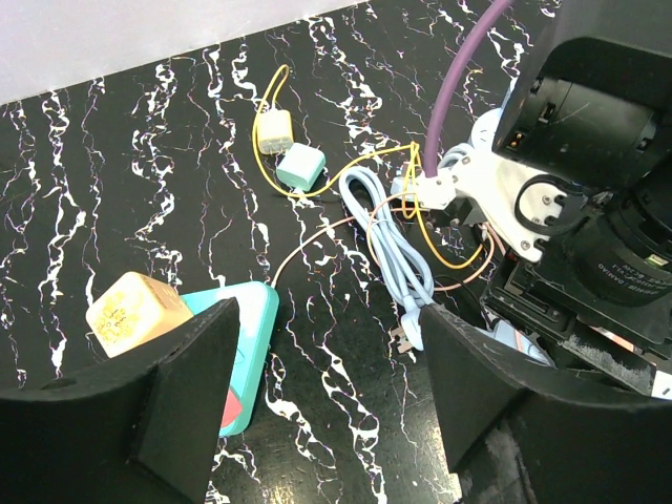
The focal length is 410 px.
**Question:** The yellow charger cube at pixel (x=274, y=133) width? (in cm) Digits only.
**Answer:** 4

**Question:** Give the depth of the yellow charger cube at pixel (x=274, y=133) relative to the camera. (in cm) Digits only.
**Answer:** 48

